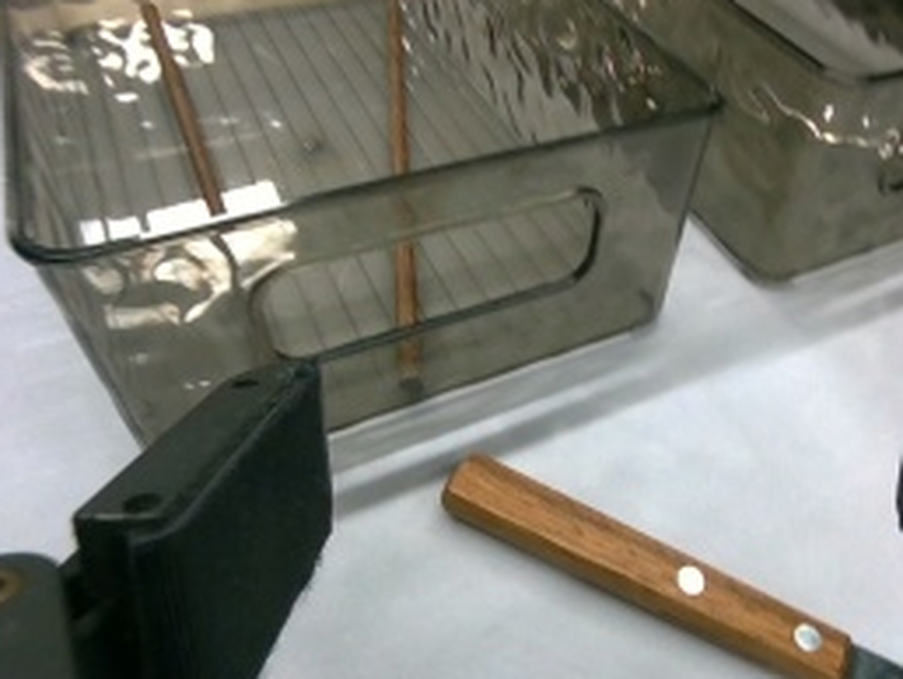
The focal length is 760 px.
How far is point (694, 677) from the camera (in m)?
0.17
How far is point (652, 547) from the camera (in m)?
0.18
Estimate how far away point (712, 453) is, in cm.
20.8
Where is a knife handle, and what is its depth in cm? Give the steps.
Pixel: (638, 568)
Edges: (451, 477), (844, 668)
Span in pixels = √((844 - 451)² + (668 - 477)²) = 437 px
True span ≈ 9.7 cm
Distance from the camera = focal length · true span / span in pixels = 760 · 9.7 / 437 = 16.9 cm
